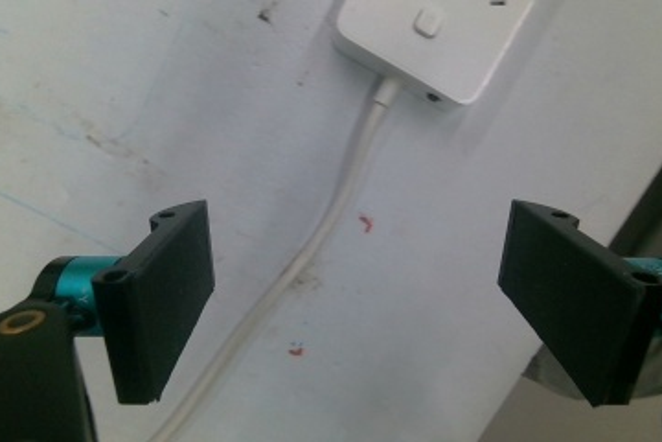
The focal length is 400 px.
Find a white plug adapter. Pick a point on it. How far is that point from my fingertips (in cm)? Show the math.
Where the fingertips would meet: pixel (356, 247), depth ≈ 11.4 cm
White plug adapter: pixel (434, 43), depth ≈ 20.6 cm
Forward = object depth − fingertip depth = 20.6 − 11.4 = 9.2 cm
Right of the fingertips ≈ 4.9 cm
Down from the fingertips ≈ -9.9 cm
Distance = √(forward² + right² + down²) = √(9.2² + 4.9² + (-9.9)²) = 14.4 cm
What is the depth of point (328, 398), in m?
0.267
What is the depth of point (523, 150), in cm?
24.3
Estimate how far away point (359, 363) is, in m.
0.263
